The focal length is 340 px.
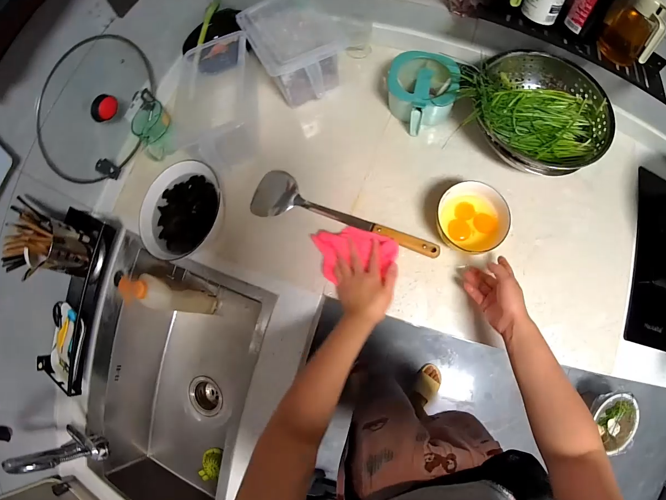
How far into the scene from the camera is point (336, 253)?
60.7 cm

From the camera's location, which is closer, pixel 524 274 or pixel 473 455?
pixel 473 455

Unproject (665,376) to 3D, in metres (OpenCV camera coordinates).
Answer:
(0.706, 0.284, 0.430)

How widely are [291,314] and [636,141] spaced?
913 mm

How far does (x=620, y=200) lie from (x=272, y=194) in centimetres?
75.9

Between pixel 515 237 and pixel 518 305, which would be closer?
pixel 518 305

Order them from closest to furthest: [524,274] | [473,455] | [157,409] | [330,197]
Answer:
[473,455] → [524,274] → [330,197] → [157,409]

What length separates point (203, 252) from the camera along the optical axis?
2.108ft

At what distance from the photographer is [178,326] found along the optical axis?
2.849 feet

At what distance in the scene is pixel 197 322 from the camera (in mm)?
859

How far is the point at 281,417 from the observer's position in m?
0.37

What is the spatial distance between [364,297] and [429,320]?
0.12m

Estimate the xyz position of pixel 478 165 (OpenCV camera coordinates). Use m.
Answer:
(0.285, -0.172, 0.620)

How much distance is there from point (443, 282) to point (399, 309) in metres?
0.09

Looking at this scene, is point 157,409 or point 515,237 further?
point 157,409

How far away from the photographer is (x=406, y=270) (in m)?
0.59

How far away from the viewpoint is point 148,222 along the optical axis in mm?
632

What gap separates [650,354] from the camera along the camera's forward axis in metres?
0.45

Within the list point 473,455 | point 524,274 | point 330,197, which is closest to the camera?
point 473,455

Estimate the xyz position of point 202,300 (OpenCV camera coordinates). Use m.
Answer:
(-0.336, 0.124, 0.811)

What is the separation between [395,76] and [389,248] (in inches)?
13.34

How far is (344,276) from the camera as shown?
1.924 ft

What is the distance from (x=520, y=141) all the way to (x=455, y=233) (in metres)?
0.24
